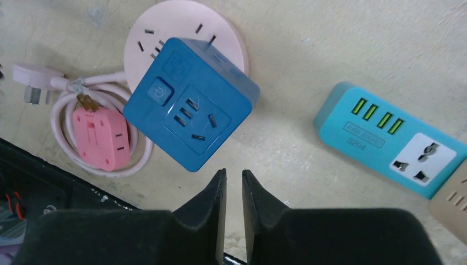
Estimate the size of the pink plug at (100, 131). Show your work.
Actual size ≈ 5.8 cm
Endpoints: (98, 109), (104, 169)
Size in the image = √((104 - 98)² + (169 - 109)²) = 60 px
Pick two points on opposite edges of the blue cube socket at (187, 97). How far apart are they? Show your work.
Actual size ≈ 5.8 cm
Endpoints: (150, 66), (231, 133)
Size in the image = √((231 - 150)² + (133 - 66)²) = 105 px
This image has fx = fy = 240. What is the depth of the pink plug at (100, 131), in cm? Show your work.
Depth = focal length · actual size / size in the image = 240 · 5.8 / 60 = 23.2 cm
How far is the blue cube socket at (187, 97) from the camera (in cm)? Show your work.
Depth = focal length · actual size / size in the image = 240 · 5.8 / 105 = 13.3 cm
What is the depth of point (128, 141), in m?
0.233
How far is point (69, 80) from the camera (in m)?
0.223
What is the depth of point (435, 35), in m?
0.178
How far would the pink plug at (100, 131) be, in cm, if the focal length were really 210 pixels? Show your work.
Depth = focal length · actual size / size in the image = 210 · 5.8 / 60 = 20.3 cm
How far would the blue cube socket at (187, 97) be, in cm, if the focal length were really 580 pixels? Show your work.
Depth = focal length · actual size / size in the image = 580 · 5.8 / 105 = 32.0 cm
